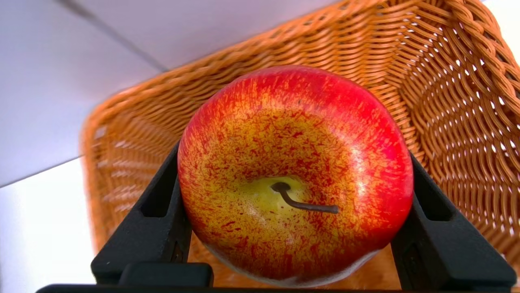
Q1. Would you mind estimating how wide the apple is? No need to be exact. Write numbers in words.
A1. seven centimetres

